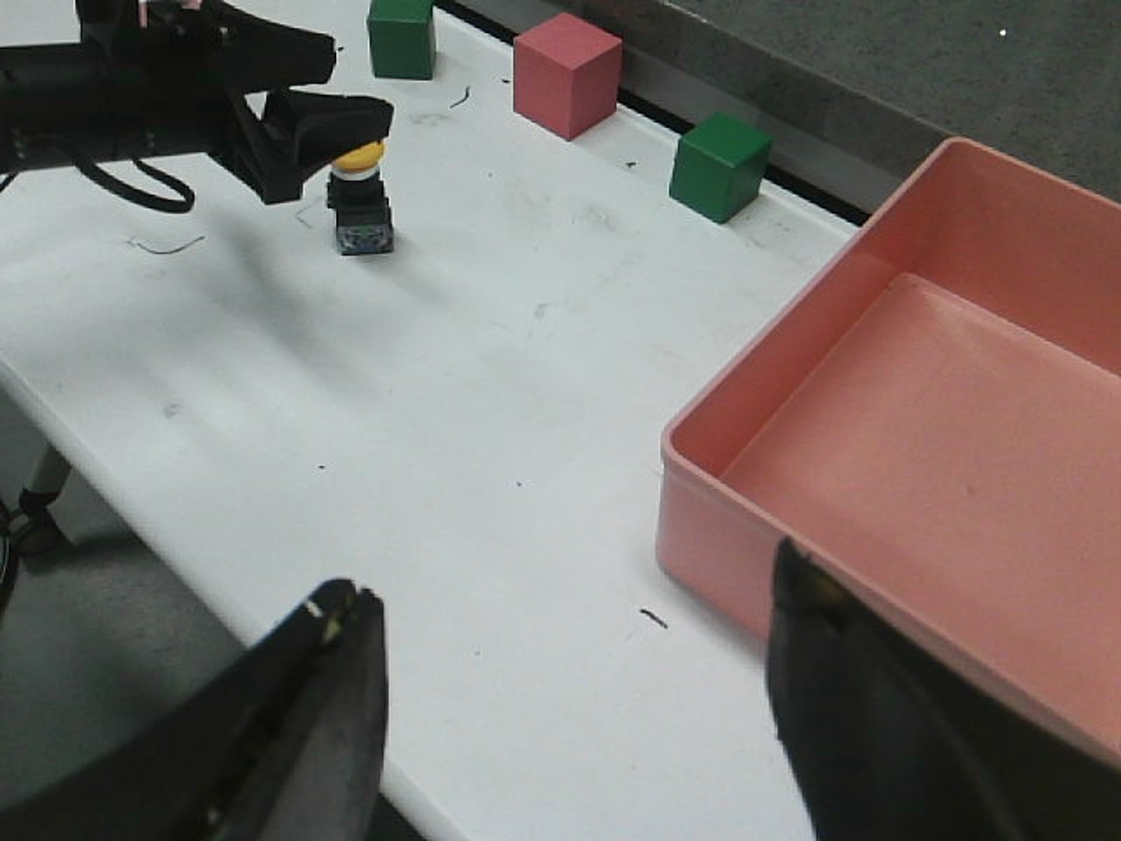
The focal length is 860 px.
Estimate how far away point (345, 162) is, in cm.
51.7
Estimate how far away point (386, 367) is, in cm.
51.6
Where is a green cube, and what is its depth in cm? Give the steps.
Position in the image: (722, 156)
Opposite edges: (697, 208), (741, 121)
Apparent span = √((741 − 697)² + (208 − 121)²) = 97 px
True span ≈ 6.6 cm
Depth = focal length × true span / apparent span = 860 × 6.6 / 97 = 58.5 cm
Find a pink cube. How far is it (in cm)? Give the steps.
Position in the image: (566, 60)
Opposite edges: (516, 75), (619, 78)
Apparent span = √((619 − 516)² + (78 − 75)²) = 103 px
True span ≈ 7.9 cm
Depth = focal length × true span / apparent span = 860 × 7.9 / 103 = 66.0 cm
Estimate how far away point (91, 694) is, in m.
1.112
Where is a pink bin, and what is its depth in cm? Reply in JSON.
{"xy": [916, 424], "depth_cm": 50.4}
